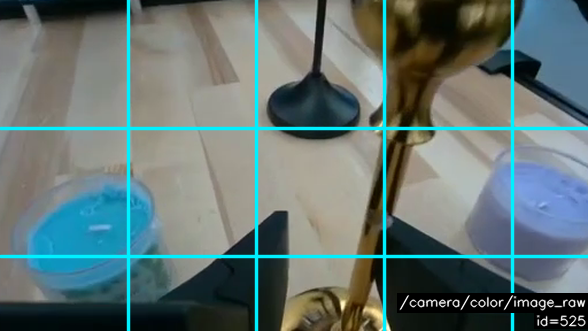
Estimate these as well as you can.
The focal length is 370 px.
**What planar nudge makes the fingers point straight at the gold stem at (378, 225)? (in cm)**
Right: 0.9 cm, then up: 1.3 cm.

